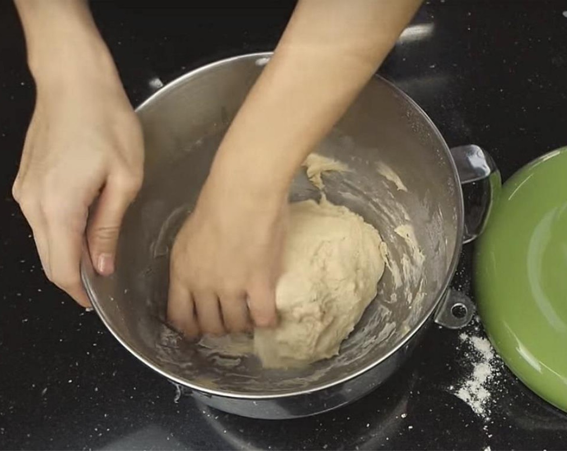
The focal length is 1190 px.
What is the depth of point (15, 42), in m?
0.923
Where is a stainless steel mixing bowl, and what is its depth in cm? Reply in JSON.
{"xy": [371, 189], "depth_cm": 81.6}
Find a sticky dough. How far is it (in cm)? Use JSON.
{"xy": [320, 280], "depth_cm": 76.4}
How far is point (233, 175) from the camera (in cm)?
65.2
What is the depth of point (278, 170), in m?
0.646
